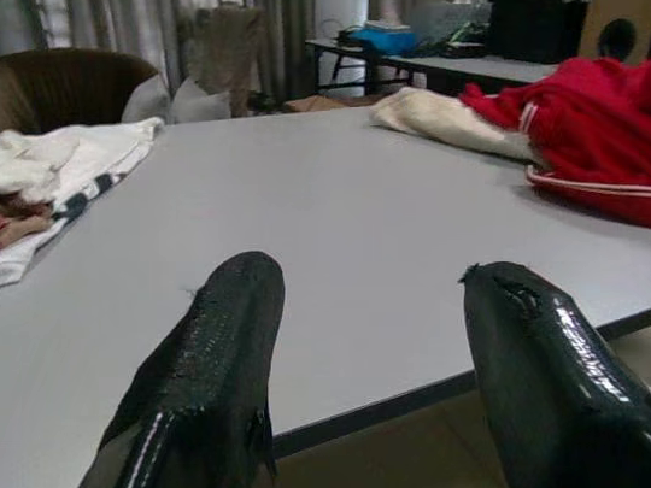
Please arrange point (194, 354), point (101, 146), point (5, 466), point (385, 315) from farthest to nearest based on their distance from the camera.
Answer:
point (101, 146), point (385, 315), point (5, 466), point (194, 354)

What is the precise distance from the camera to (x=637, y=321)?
12.60 inches

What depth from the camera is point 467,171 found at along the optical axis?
598 mm

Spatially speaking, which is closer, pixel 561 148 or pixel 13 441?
pixel 13 441

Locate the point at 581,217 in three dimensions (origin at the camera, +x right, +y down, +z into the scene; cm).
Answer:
(24.8, -2.6, 46.8)

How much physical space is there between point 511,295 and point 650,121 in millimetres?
514

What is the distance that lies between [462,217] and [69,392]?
35.6 centimetres

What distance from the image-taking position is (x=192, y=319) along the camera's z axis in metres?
0.072

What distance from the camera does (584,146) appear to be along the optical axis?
52.1cm

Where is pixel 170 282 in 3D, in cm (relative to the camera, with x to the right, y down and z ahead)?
(-11.5, 2.9, 36.7)

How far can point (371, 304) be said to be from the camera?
338mm

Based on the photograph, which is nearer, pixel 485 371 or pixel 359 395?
pixel 485 371

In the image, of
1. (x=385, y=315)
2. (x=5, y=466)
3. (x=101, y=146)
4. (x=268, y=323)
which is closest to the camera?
(x=268, y=323)

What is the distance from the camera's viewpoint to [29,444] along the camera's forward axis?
23.5cm

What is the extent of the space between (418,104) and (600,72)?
0.840 feet

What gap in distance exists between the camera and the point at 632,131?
49.0 centimetres

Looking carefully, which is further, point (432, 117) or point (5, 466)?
point (432, 117)

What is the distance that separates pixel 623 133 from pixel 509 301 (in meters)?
0.519

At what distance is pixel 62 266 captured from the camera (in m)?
0.390

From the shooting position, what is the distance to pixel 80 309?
0.336 m

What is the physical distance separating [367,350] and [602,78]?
52.1 cm

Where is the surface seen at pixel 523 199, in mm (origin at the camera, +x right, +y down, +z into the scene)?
(210, -47, 513)

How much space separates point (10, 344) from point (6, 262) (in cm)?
9.9
